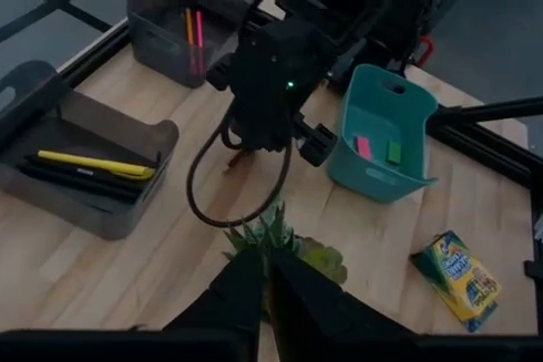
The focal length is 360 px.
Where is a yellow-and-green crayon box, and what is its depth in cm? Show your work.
Pixel: (468, 288)
Endpoints: (431, 245), (489, 315)
Apparent span = √((489 - 431)² + (315 - 245)²) = 91 px
Physical span ≈ 11.2 cm
Depth = focal length · physical span / apparent span = 360 · 11.2 / 91 = 44.3 cm
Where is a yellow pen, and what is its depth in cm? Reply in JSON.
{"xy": [133, 172], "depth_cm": 43.9}
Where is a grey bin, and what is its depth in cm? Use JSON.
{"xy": [53, 120], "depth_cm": 46.3}
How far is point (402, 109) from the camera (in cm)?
59.3
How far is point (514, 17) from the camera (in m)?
3.064
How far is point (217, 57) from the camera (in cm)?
55.2
